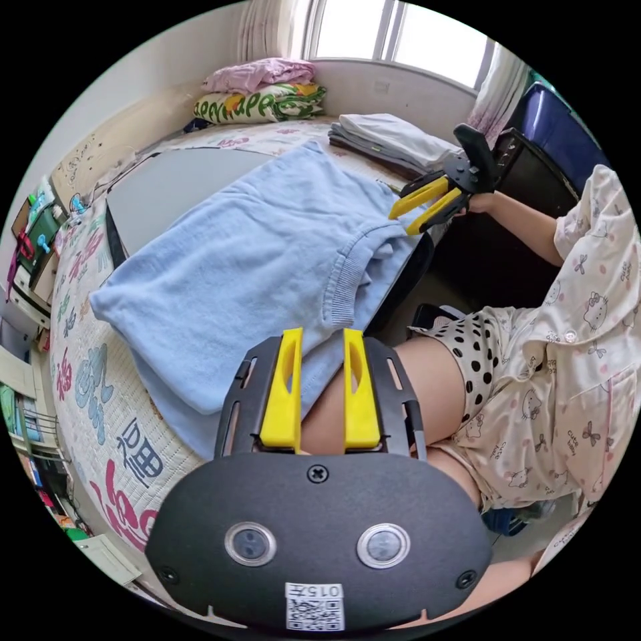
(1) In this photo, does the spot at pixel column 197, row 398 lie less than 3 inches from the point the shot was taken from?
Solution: no
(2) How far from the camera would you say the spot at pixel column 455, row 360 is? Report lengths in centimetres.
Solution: About 26.9 centimetres.
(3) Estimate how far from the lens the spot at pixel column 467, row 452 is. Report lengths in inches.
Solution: Maybe 9.6 inches.
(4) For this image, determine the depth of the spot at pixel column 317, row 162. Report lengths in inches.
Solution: It's roughly 18.6 inches from the lens.
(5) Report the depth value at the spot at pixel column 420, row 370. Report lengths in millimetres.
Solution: Close to 264 millimetres.
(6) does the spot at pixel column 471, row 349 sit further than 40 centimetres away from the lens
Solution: no
